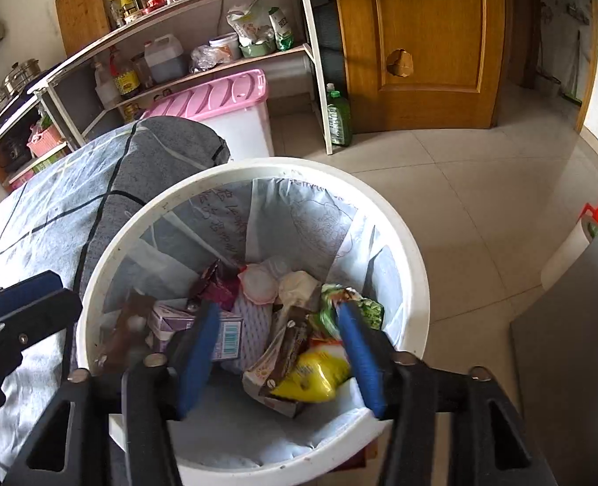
Query: I'd like the distance from the camera to the purple carton @ (167, 322). I need it in centimeters. Answer in JSON.
Result: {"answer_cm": 17.0}
Query: How far does the surface at (381, 167) sit from the white round trash bin @ (411, 252) in centimeters? Answer in JSON.
Result: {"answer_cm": 90.5}
Query: The white round trash bin @ (411, 252) vs the surface at (361, 213): is the first one farther from the camera? Answer in JSON.
Result: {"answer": false}
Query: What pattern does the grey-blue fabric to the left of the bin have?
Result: Dark crossing lines
Query: Looking at this photo, what's the depth of the blurred brown wrapper @ (125, 331) in centimeters? Answer in JSON.
Result: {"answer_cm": 16.2}
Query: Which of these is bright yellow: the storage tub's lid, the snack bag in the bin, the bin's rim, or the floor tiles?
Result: Bag
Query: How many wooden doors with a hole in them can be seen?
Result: One
